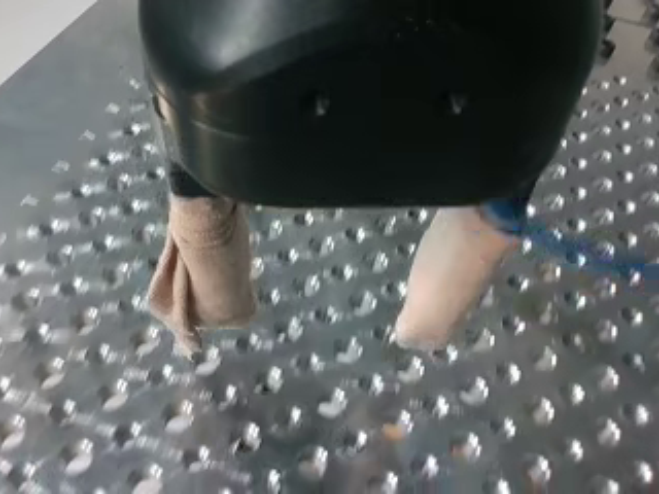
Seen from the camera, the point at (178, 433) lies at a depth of 7 inches.
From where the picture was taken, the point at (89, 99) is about 10 inches away.
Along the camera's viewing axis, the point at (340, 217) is 9 inches out.
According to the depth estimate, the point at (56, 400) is 7 inches from the camera.
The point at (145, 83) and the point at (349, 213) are 4 inches apart.
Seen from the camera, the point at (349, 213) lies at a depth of 9 inches.
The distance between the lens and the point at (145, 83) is 11 inches.
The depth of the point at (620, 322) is 9 inches.
